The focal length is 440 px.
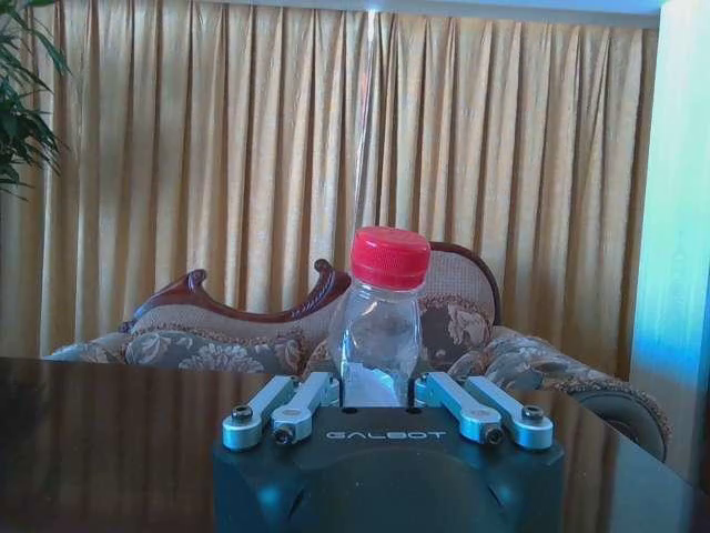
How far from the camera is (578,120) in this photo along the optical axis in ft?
8.12

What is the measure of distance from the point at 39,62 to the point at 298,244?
1772mm

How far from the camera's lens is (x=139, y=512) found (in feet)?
1.27

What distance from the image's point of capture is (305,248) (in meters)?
2.49

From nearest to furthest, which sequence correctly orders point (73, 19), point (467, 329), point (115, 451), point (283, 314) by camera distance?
point (115, 451) < point (467, 329) < point (283, 314) < point (73, 19)

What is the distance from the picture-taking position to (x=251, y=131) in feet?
8.03

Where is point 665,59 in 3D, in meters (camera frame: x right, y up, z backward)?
(1.469, 0.978, -2.011)

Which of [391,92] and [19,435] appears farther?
[391,92]

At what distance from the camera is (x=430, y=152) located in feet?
8.17

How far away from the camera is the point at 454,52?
2.47 m

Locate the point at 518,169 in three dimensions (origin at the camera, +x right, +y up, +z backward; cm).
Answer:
(96.7, 57.3, -248.5)

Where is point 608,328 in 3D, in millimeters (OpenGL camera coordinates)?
(1499, -343, -2502)

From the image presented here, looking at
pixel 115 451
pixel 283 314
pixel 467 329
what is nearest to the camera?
pixel 115 451

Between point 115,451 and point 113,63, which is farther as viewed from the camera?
point 113,63

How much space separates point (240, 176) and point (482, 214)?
1402 millimetres

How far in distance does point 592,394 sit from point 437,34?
7.040ft

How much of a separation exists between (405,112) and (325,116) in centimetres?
45.5

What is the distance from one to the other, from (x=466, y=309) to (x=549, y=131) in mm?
1415

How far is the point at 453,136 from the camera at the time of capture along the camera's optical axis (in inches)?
97.99

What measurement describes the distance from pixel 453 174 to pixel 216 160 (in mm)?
1353

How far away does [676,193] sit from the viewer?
6.171 ft

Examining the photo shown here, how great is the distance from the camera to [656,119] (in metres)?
2.05

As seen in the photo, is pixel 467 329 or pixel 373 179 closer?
pixel 467 329
